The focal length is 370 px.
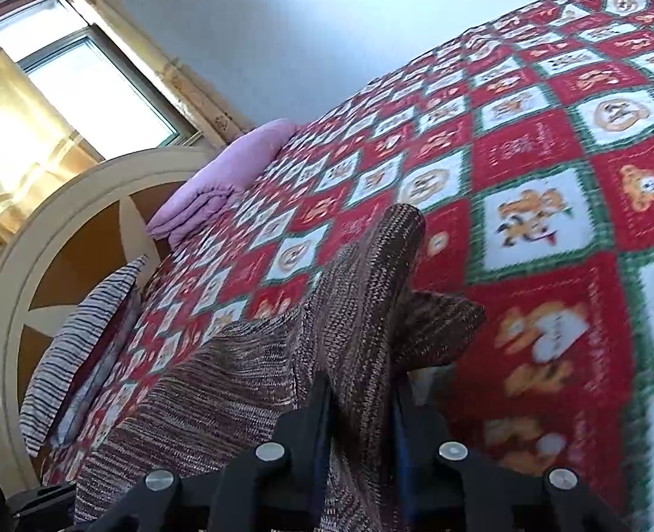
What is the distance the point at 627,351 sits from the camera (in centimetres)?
10.9

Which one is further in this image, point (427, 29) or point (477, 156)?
point (427, 29)

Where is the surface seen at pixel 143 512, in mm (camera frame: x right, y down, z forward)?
(-39, 48, 54)

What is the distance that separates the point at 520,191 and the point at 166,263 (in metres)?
1.241

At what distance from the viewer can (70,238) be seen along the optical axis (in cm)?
110.3

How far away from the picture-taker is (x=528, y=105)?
11.65 inches

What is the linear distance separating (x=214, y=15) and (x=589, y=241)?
2.467 m

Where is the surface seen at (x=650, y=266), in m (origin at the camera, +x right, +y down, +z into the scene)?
(0.154, -0.003, 0.124)

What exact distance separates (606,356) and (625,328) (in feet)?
0.053

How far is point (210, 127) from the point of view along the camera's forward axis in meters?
1.662

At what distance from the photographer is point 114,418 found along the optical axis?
51.0cm

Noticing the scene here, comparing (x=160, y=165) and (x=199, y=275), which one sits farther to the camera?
(x=160, y=165)

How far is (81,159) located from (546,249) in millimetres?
1616

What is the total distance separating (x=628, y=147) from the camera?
0.569 feet

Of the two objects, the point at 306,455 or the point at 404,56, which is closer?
the point at 306,455

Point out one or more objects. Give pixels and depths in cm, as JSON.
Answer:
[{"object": "bedspread", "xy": [648, 163], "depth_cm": 15.4}]

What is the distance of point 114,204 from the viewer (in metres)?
1.269

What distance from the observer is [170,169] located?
1501 mm
